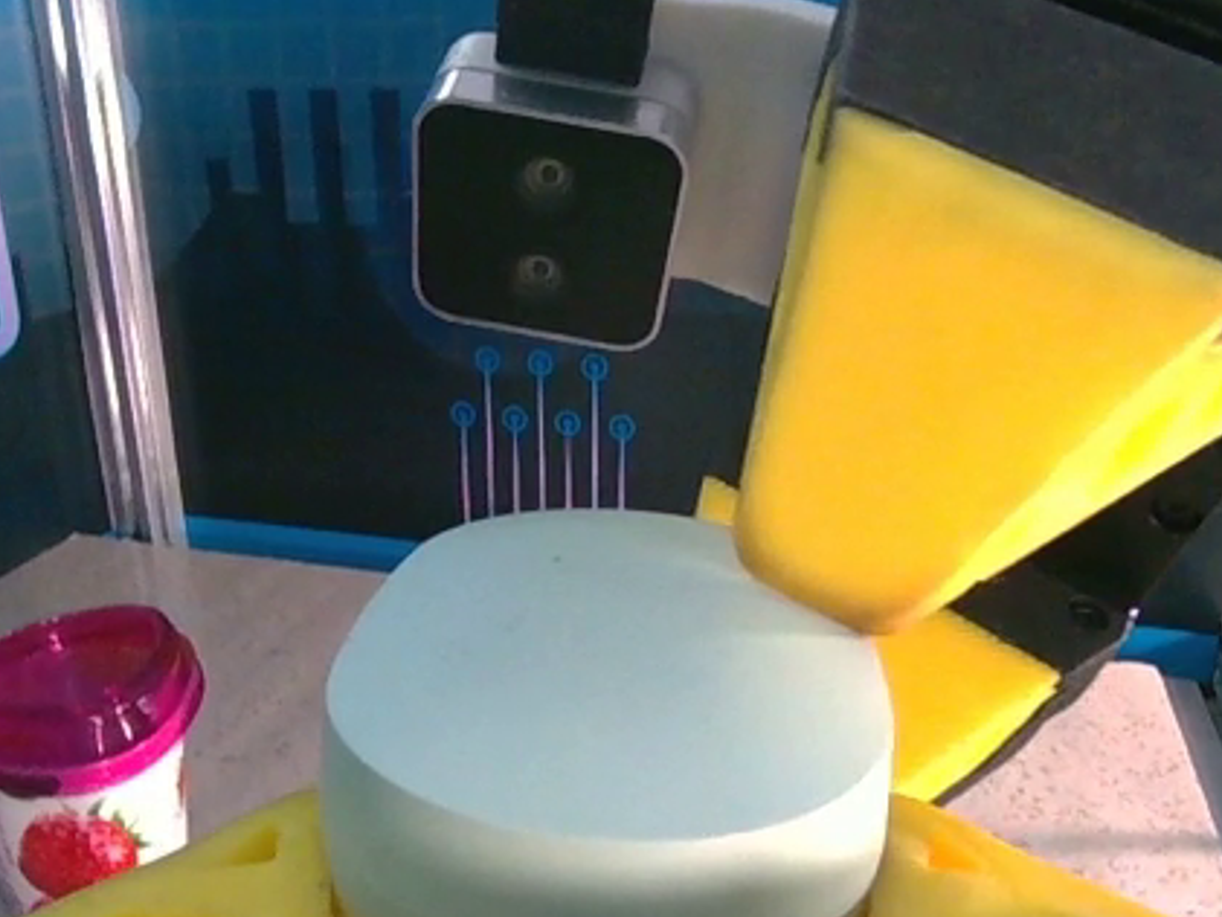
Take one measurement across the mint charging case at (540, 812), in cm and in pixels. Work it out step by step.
Real size ≈ 3.9 cm
Endpoints: (319, 798), (887, 834)
Size in pixels = √((887 - 319)² + (834 - 798)²) = 569 px
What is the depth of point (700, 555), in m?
0.10
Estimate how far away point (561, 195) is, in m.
0.17
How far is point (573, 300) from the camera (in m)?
0.19
